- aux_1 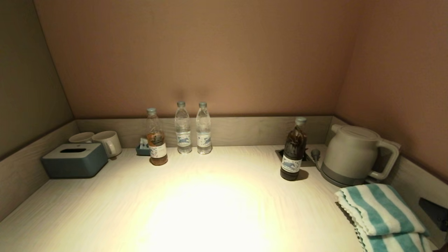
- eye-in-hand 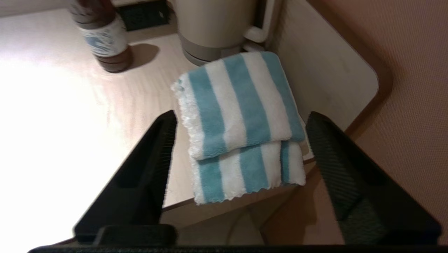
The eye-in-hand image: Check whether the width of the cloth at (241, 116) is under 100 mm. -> no
